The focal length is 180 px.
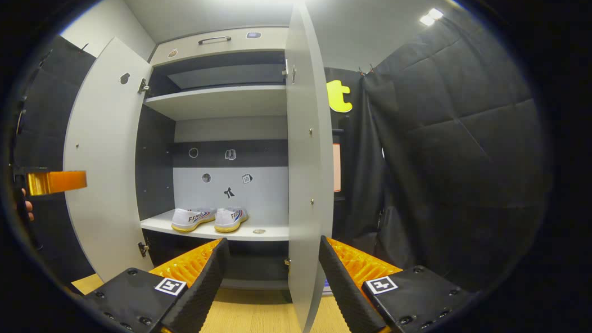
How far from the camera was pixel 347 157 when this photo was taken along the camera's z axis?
3.480ft

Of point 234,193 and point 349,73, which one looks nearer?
point 234,193

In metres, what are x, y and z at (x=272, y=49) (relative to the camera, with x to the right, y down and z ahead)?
(-0.059, -0.406, 0.434)

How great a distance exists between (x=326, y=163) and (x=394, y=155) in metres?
0.894

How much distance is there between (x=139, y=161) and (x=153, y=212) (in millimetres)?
208

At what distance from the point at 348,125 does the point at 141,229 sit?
46.65 inches

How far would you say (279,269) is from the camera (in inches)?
19.48

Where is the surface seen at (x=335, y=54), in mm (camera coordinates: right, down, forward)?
(336, -961, 1094)

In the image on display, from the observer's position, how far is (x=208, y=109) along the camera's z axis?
0.550m

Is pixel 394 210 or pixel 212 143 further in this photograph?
pixel 394 210

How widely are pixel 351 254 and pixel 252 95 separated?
51.0cm

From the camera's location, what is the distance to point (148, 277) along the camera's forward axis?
5.2 centimetres

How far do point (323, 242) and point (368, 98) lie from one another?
121.9cm

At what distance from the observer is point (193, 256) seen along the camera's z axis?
0.322 ft

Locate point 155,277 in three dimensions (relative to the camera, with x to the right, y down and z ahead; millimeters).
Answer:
(-72, 70, 55)

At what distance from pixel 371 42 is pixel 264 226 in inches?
61.37

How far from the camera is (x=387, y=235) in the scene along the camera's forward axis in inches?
35.98

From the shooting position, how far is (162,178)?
1.720 feet

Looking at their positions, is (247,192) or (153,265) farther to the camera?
(247,192)

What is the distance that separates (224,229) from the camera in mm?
405

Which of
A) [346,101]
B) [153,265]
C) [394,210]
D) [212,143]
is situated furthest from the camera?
[346,101]

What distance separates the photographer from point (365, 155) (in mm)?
1060

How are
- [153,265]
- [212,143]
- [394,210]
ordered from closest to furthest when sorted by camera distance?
[153,265], [212,143], [394,210]
